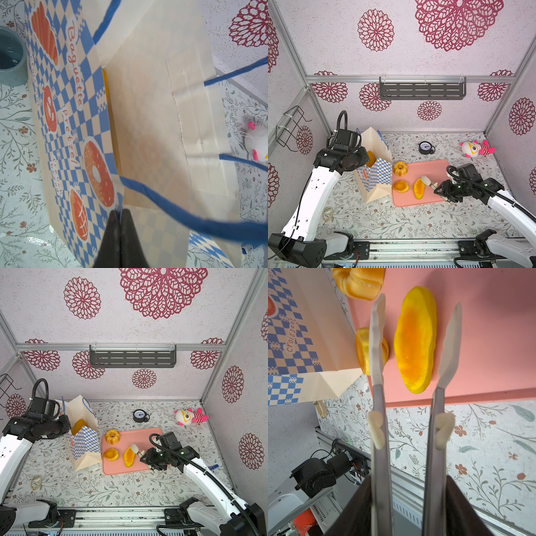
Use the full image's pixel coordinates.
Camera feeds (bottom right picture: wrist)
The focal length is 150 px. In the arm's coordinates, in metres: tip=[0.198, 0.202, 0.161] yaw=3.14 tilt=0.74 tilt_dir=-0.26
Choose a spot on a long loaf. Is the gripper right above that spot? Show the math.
Long loaf: at (414, 337)
Where the gripper would land: (481, 412)
Gap right in the image ≈ -0.077 m
Gap up in the image ≈ 0.090 m
Image right, in the arm's axes = (cos(yaw), sin(yaw)) = (cos(3.14), sin(3.14)) = (-1.000, 0.002)
Image up, in the arm's axes = (-sin(yaw), cos(yaw)) = (-0.002, -1.000)
Move = gap right × image right + gap up × image up = -0.077 × (-1.000, 0.002) + 0.090 × (-0.002, -1.000) = (0.077, -0.090) m
New position = tip + move = (0.198, 0.202) + (0.077, -0.090) = (0.275, 0.112) m
Distance to move = √(0.077² + (-0.090)²) = 0.118 m
Lined up (within 0.02 m)? 0.118 ≥ 0.02, so no
